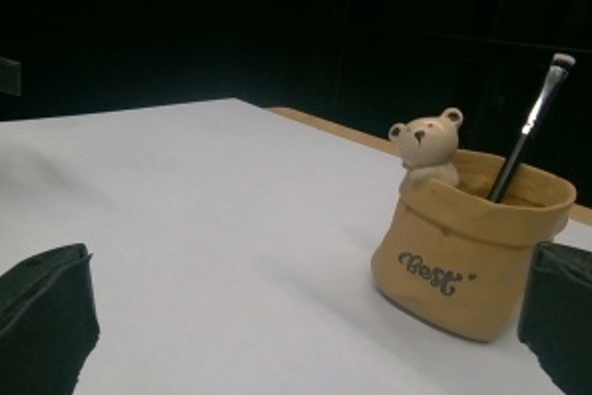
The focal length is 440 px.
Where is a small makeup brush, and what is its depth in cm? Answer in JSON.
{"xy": [561, 60], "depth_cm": 22.6}
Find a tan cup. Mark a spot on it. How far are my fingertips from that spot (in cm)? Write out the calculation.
Where the fingertips would meet: at (300, 254), depth ≈ 11.2 cm
Tan cup: at (453, 254), depth ≈ 20.4 cm
Ahead = object depth - fingertip depth = 20.4 - 11.2 = 9.2 cm
Right of the fingertips ≈ 8.0 cm
Down from the fingertips ≈ 0.5 cm
Total distance = √(ahead² + right² + down²) = √(9.2² + 8.0² + 0.5²) = 12.2 cm
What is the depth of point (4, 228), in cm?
29.8
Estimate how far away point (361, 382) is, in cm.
19.7
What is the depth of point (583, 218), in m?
0.40
